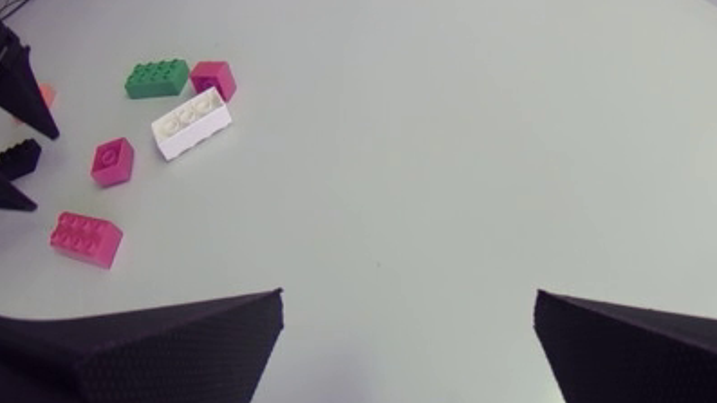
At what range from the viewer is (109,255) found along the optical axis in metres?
0.265

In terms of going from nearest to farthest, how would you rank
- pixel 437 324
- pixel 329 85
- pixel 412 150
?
pixel 437 324 → pixel 412 150 → pixel 329 85

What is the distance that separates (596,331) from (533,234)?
184mm

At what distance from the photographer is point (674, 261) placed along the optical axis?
222mm

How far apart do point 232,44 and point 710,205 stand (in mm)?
469

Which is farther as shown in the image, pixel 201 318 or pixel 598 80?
pixel 598 80

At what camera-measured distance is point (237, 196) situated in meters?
0.287

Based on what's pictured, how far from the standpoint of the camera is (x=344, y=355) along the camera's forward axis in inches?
8.73

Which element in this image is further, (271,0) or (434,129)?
(271,0)

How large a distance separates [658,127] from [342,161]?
0.895ft

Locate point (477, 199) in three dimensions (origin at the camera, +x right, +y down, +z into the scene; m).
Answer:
(0.079, -0.001, 0.266)

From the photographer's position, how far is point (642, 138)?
0.920 feet

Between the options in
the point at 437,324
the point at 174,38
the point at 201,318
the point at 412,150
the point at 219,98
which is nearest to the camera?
the point at 201,318

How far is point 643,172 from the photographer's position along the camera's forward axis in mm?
263

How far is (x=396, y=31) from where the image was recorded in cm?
37.5

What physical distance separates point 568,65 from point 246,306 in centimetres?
35.6

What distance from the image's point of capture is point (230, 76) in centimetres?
33.7

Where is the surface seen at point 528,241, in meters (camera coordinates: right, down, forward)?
(0.107, 0.026, 0.246)

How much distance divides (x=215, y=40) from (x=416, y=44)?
0.701 feet

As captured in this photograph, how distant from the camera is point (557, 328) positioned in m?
0.093

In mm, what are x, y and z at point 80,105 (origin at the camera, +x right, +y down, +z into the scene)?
(-318, -104, 378)

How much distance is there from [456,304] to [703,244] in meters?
0.197

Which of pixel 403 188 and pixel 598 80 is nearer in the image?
pixel 403 188
